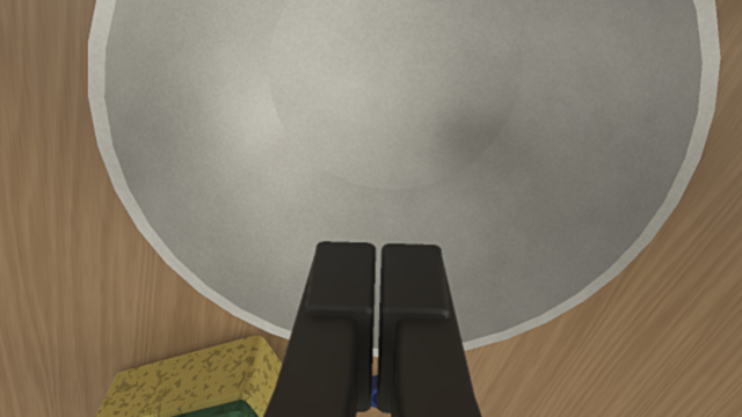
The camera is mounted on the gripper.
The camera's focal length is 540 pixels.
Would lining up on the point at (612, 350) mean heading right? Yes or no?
Yes.
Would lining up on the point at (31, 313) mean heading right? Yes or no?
No.
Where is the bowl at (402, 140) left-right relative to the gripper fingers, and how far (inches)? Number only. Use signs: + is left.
-0.2
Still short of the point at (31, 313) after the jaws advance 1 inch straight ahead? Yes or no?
Yes.
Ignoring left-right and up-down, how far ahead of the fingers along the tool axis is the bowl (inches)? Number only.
2.6
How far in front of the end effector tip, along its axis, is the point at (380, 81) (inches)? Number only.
2.6
